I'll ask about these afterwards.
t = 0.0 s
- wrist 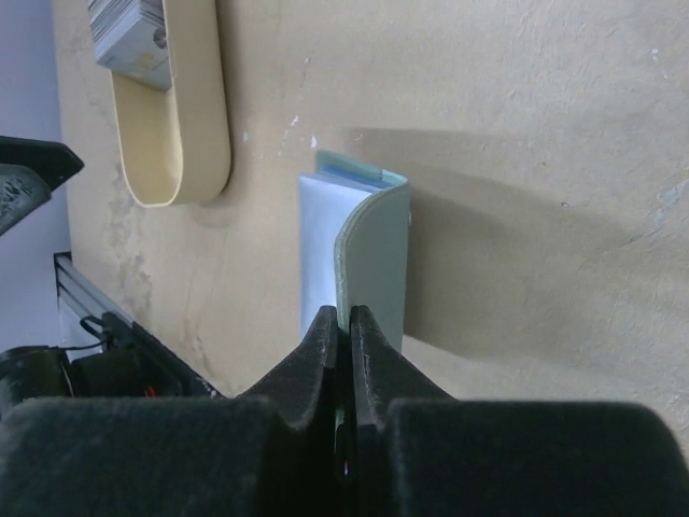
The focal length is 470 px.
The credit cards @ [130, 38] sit 31.8 centimeters from the camera.
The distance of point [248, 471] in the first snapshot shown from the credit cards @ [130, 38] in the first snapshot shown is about 35.8 centimeters.
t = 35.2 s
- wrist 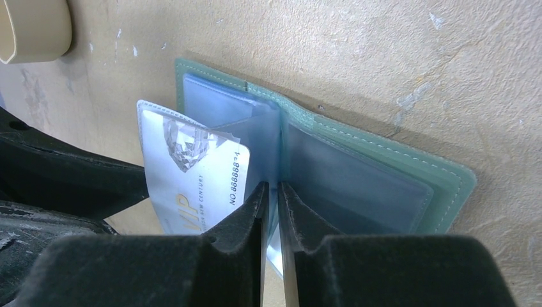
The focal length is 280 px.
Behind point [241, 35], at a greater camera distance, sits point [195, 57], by 2.5 centimeters.
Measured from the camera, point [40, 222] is 9.9 centimeters away.
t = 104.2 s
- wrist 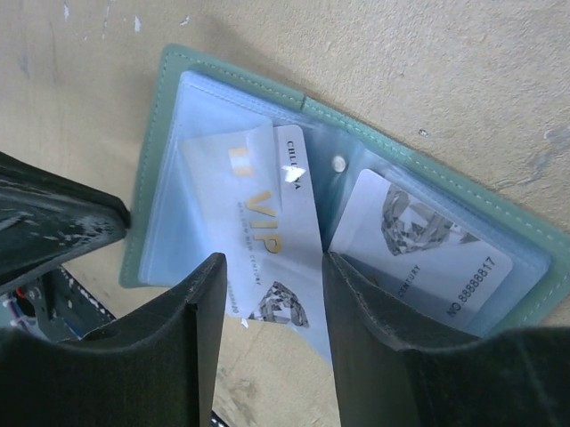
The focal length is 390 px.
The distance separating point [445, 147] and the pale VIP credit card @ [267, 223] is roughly 7.0 centimeters.
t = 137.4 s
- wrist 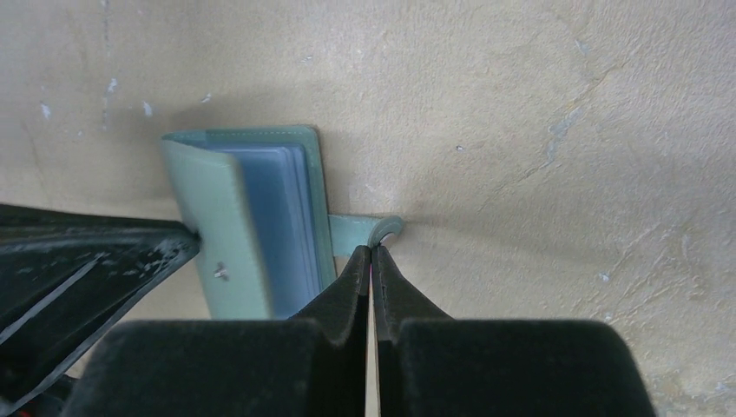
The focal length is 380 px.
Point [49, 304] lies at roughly 13.1 centimeters from the camera.
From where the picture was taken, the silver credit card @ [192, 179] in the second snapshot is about 12.0 centimeters away.
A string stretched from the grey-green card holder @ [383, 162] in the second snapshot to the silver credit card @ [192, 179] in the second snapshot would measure 8.1 centimeters.
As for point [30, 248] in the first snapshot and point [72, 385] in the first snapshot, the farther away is point [30, 248] in the first snapshot.
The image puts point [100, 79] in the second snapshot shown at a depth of 24.6 centimeters.
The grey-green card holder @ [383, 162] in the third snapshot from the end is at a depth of 11.3 centimeters.
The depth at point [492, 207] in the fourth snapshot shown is 15.5 centimeters.
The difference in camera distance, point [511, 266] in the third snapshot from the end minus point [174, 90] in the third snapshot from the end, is -8.6 centimeters.
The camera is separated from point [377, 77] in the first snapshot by 24.5 centimeters.
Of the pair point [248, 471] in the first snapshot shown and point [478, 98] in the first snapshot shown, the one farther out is point [478, 98] in the first snapshot shown.
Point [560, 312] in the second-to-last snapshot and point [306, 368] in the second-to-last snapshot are 11.6 centimeters apart.
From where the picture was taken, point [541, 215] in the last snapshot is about 15.1 centimeters away.
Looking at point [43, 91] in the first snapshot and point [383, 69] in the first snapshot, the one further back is point [43, 91] in the first snapshot.
